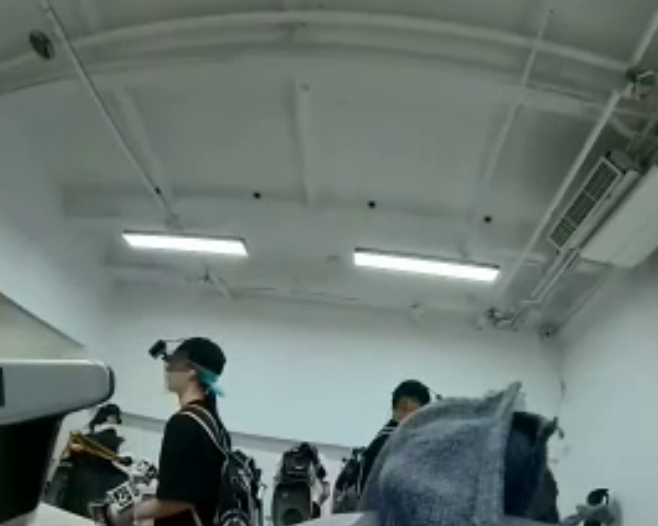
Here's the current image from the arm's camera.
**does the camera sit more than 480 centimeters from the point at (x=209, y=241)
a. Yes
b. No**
b

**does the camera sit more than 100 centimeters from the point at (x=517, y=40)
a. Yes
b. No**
a

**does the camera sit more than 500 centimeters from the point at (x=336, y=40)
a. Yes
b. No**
b

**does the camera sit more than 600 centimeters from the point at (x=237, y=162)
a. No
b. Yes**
a

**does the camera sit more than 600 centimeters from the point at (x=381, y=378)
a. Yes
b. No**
b

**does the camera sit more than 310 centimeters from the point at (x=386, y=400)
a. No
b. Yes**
b

